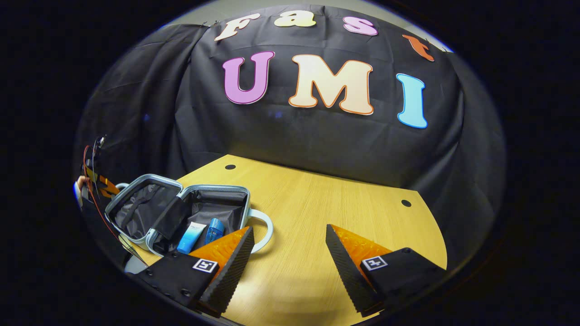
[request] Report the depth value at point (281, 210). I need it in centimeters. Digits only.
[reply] 45.0
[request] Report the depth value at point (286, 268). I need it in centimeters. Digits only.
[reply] 25.8
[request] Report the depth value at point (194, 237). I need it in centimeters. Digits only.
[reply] 28.0
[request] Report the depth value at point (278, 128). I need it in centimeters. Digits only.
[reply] 64.7
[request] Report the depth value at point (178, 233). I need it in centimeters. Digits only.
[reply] 27.0
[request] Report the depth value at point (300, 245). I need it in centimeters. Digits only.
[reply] 32.6
